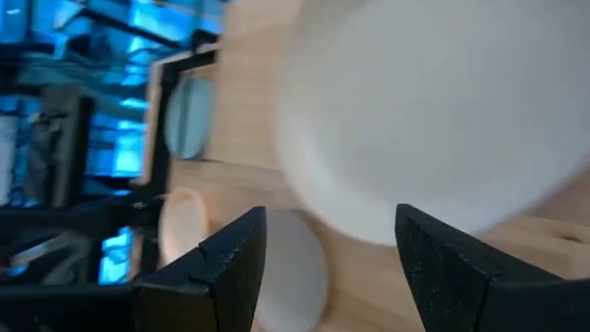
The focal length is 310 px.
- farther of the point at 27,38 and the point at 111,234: the point at 27,38
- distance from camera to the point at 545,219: 276 mm
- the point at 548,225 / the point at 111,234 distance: 773 mm
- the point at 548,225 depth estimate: 273 mm
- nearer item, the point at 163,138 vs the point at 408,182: the point at 408,182
